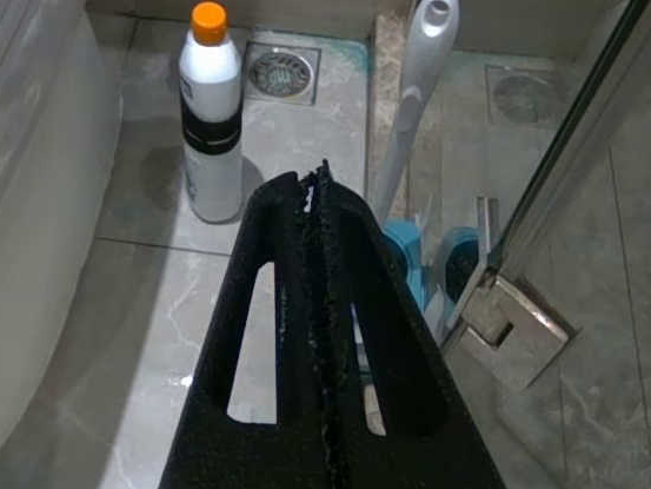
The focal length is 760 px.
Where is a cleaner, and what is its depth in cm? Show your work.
Location: (210, 117)
Edges: (181, 114), (241, 112)
Span in the image = sqrt((241 - 181)^2 + (114 - 112)^2) = 60 px
Real span ≈ 5.9 cm
Distance from the camera = focal length * real span / span in the image = 760 * 5.9 / 60 = 74.7 cm
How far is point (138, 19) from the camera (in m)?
1.062
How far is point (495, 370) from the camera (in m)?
0.512
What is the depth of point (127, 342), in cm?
81.3
